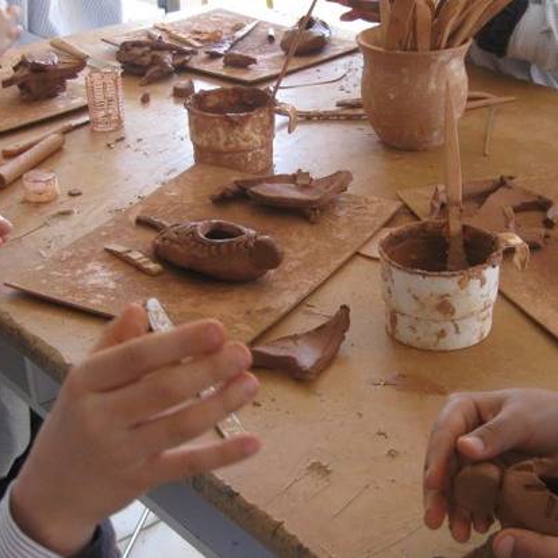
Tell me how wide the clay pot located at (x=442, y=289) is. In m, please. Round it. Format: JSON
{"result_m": 0.1}
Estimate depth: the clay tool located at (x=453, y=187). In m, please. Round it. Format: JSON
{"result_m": 1.3}
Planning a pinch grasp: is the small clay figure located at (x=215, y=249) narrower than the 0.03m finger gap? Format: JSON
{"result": false}
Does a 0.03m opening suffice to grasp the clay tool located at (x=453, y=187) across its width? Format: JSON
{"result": true}
